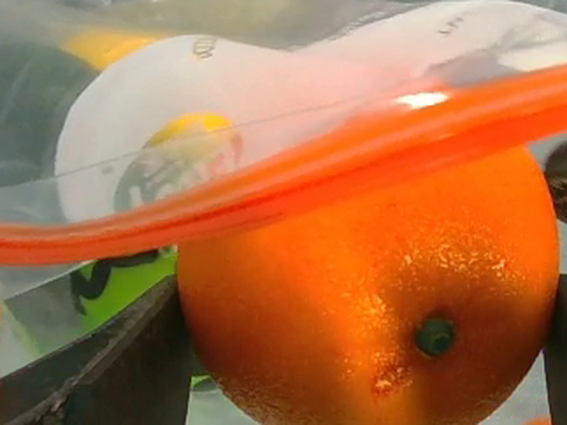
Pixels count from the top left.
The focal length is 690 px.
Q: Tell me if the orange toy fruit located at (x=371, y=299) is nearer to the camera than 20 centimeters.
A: yep
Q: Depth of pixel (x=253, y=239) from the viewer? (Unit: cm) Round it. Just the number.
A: 11
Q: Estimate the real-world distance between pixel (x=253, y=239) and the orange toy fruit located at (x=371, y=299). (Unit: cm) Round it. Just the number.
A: 2
